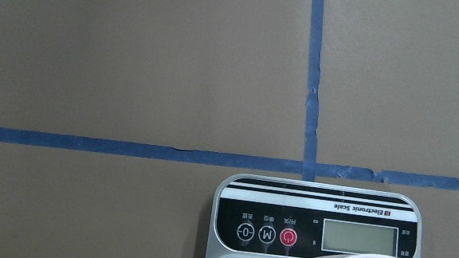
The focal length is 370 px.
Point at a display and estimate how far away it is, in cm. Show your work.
Pixel: (343, 236)
Endpoints: (322, 234), (396, 241)
Size in the image = √((396 − 322)² + (241 − 234)²) = 74 px
Physical size ≈ 5.4 cm
Depth = focal length × physical size ÷ size in the image = 370 × 5.4 ÷ 74 = 27.0 cm
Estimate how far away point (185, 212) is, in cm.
26.4
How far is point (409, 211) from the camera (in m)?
0.265
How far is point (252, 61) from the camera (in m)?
0.287
